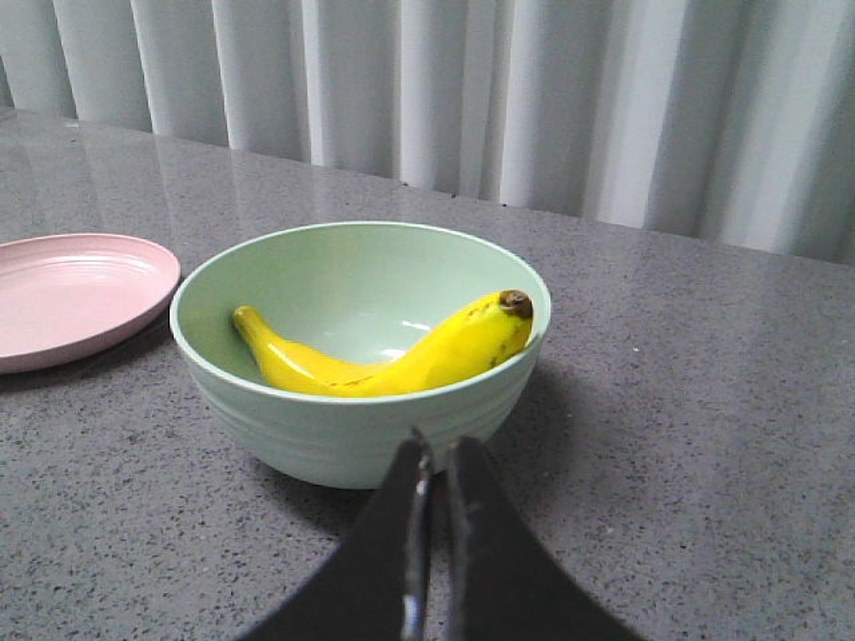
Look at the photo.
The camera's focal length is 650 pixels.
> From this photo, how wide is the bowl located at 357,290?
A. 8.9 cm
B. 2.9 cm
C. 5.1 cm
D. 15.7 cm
D
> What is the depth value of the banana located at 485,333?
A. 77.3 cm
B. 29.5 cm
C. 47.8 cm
B
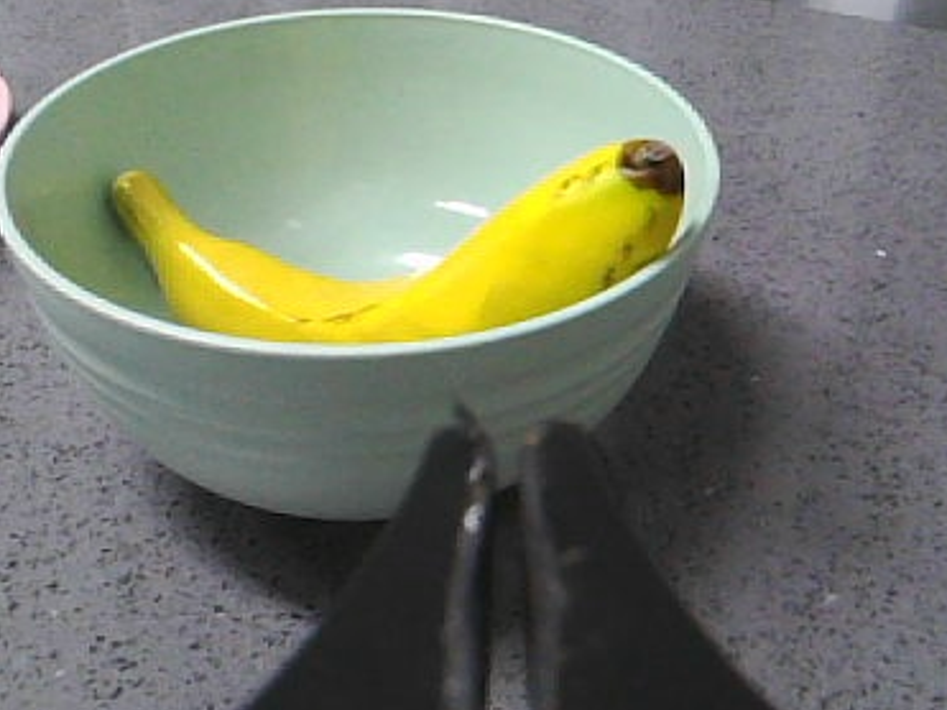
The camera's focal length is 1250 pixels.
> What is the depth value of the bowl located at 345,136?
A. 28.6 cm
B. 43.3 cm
B
